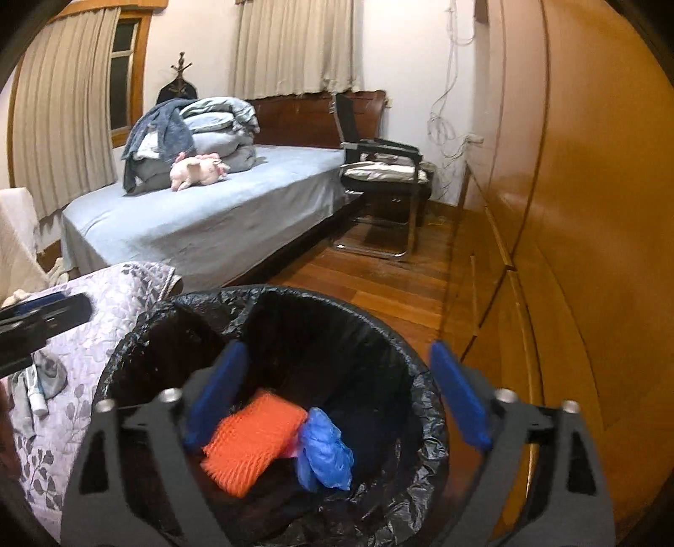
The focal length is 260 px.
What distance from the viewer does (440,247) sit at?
165.2cm

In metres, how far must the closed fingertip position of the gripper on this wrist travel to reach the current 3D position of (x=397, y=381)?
0.151

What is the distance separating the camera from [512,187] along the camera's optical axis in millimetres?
361

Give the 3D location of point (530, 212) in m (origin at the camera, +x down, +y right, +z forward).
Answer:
(-0.082, 0.247, 0.260)

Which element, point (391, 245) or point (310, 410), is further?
point (391, 245)

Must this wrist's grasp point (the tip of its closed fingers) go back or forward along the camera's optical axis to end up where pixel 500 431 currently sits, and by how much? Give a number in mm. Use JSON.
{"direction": "back", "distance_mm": 76}

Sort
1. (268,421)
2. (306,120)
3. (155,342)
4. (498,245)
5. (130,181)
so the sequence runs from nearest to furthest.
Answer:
(155,342) < (268,421) < (498,245) < (130,181) < (306,120)

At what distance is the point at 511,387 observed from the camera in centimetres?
19.0

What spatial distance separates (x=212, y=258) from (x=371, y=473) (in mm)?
845

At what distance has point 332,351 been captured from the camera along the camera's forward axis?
0.319 meters

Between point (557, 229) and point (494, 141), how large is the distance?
534 mm

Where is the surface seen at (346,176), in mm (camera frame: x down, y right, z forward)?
(-519, 39, 1290)

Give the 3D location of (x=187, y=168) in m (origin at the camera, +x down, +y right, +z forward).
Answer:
(-0.519, -0.734, 1.010)

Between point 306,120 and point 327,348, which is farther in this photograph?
point 306,120

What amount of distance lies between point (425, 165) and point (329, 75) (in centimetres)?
121.1

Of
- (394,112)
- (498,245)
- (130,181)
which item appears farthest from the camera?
(394,112)

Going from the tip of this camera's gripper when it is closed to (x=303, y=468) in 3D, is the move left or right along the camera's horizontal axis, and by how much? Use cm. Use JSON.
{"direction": "left", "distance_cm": 4.1}

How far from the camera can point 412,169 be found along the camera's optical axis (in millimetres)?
1320

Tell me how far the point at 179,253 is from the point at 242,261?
30.0 cm

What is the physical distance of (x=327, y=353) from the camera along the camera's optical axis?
0.322 metres

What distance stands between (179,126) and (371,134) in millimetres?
1502

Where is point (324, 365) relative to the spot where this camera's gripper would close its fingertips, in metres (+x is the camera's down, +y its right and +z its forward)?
(0.080, -0.020, 0.192)

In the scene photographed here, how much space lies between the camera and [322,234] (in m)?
1.604

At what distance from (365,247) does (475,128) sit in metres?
1.378

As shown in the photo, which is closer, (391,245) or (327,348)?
(327,348)

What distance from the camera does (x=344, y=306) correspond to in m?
0.318

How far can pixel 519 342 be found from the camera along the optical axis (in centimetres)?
21.0
